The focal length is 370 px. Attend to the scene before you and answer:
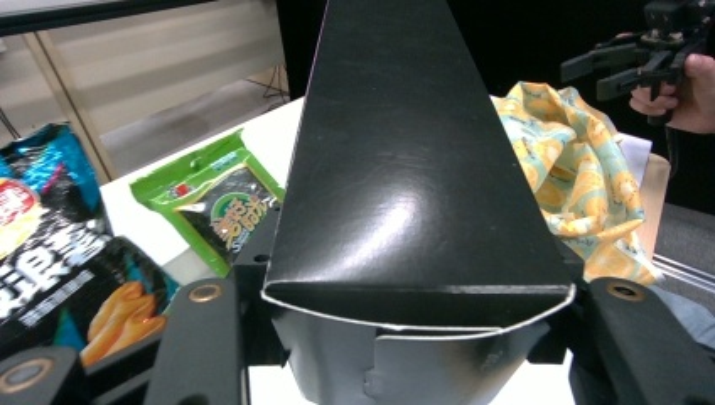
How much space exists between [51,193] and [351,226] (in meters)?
0.243

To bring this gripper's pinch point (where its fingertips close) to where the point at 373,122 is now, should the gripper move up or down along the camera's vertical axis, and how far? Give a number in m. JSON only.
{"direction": "up", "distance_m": 0.028}

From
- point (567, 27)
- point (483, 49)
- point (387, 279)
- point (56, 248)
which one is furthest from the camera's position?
point (483, 49)

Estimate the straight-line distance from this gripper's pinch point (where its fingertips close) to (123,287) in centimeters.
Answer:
18.9

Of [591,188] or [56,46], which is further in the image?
[56,46]

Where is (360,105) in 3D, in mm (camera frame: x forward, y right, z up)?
(96, 1, 26)

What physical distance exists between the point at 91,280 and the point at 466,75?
0.223m

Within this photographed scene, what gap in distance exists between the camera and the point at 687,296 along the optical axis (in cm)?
123.7

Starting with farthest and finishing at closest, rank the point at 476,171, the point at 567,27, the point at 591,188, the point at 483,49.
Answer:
the point at 483,49 > the point at 567,27 > the point at 591,188 > the point at 476,171

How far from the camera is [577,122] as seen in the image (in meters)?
0.396

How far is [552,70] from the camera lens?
1.205m

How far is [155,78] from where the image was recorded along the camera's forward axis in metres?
1.495

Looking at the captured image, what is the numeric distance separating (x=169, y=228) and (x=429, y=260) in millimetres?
401

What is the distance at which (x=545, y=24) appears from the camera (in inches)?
45.61

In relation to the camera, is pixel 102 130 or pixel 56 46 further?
pixel 102 130

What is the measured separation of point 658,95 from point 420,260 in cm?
54.1

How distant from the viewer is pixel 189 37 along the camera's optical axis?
1.554 meters

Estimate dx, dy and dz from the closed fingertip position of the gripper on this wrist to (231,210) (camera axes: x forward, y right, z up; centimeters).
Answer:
(22.6, -12.6, 0.1)

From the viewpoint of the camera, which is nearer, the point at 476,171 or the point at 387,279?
the point at 387,279

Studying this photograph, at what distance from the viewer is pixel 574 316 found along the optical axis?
72 mm

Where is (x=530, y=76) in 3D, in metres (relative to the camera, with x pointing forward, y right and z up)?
(1.253, 0.594, 0.434)

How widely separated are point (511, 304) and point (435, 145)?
0.042m

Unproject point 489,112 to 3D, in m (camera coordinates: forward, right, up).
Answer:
(0.101, 0.037, 0.025)

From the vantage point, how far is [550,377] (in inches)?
11.33

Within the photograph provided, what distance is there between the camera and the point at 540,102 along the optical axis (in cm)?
43.0

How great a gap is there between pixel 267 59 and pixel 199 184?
6.041 ft

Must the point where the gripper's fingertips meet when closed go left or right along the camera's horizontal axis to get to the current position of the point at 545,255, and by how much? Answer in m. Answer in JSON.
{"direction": "right", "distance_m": 0.025}
